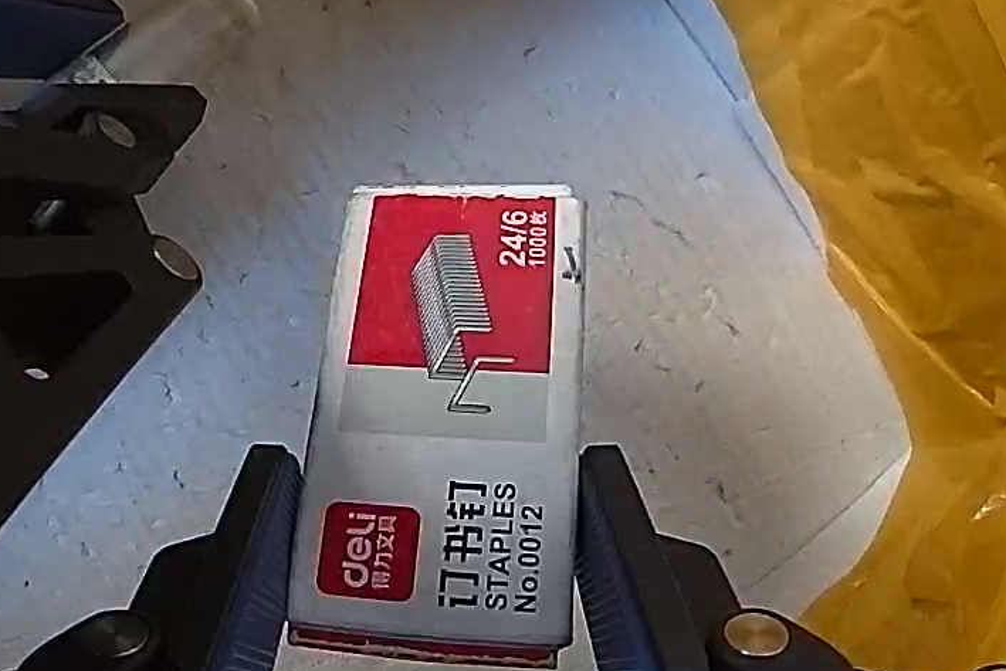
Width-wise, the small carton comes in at 3.6 centimeters.
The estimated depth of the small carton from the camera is 11.0 centimeters.
